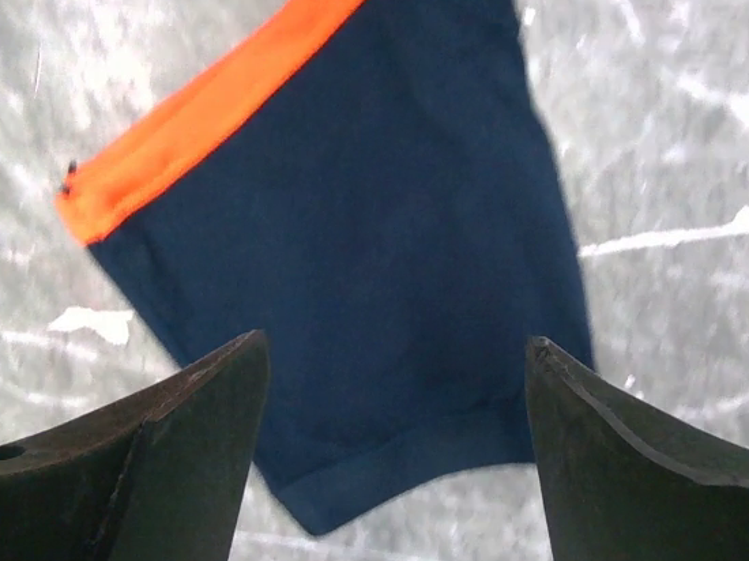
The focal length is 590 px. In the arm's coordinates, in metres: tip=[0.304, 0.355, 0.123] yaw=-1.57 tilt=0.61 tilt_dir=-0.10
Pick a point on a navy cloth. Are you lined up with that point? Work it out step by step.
Navy cloth: at (362, 234)
Spot straight below the gripper: (385, 256)
Gap right in the image ≈ -0.009 m
Gap up in the image ≈ 0.009 m
Image right, in the arm's axes = (cos(yaw), sin(yaw)) = (cos(-1.57), sin(-1.57)) = (0.001, -1.000)
Image up, in the arm's axes = (-sin(yaw), cos(yaw)) = (1.000, 0.001)
Move = gap right × image right + gap up × image up = -0.009 × (0.001, -1.000) + 0.009 × (1.000, 0.001) = (0.009, 0.009) m
Goal = tip + move = (0.304, 0.355) + (0.009, 0.009) = (0.313, 0.364) m
Distance to move = √(0.009² + 0.009²) = 0.013 m
Lined up (within 0.02 m)? 0.013 < 0.02, so yes
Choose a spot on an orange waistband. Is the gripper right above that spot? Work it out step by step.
Orange waistband: at (161, 147)
Spot straight below the gripper: (385, 256)
Gap right in the image ≈ -0.086 m
Gap up in the image ≈ 0.044 m
Image right, in the arm's axes = (cos(yaw), sin(yaw)) = (cos(-1.57), sin(-1.57)) = (0.001, -1.000)
Image up, in the arm's axes = (-sin(yaw), cos(yaw)) = (1.000, 0.001)
Move = gap right × image right + gap up × image up = -0.086 × (0.001, -1.000) + 0.044 × (1.000, 0.001) = (0.044, 0.086) m
Goal = tip + move = (0.304, 0.355) + (0.044, 0.086) = (0.348, 0.441) m
Distance to move = √(0.044² + 0.086²) = 0.097 m
Lined up (within 0.02 m)? 0.097 ≥ 0.02, so no
